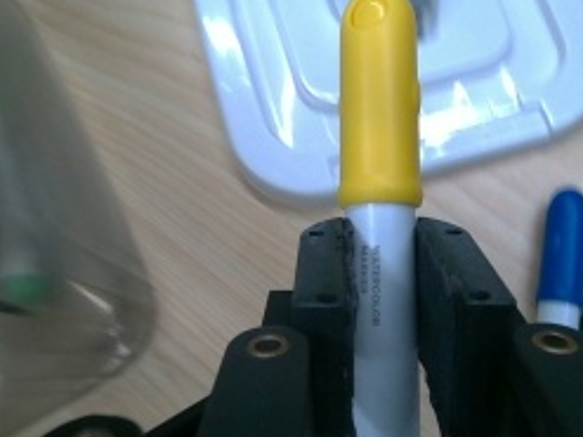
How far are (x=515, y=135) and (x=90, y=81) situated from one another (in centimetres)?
19.9

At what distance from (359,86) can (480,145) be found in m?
0.12

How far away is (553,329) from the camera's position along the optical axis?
0.07 metres

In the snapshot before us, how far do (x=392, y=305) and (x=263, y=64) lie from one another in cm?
16.8

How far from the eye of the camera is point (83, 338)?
0.22 metres

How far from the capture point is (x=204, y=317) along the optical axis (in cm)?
21.3

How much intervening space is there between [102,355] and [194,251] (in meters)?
0.06

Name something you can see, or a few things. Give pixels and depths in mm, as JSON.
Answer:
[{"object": "marker", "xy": [381, 178], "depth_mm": 101}]

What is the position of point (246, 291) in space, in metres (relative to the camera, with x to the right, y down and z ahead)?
(-0.018, 0.030, 0.214)

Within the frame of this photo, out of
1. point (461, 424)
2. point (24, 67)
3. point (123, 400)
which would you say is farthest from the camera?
point (24, 67)

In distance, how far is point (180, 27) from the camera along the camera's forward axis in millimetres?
260

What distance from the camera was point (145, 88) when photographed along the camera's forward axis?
252 mm

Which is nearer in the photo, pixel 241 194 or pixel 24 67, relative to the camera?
pixel 241 194

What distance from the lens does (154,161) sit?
239mm

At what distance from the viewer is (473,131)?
21.0 centimetres

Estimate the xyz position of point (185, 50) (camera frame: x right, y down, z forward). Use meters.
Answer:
(-0.051, -0.081, 0.255)

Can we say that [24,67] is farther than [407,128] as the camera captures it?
Yes

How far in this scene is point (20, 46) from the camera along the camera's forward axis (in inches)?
10.69
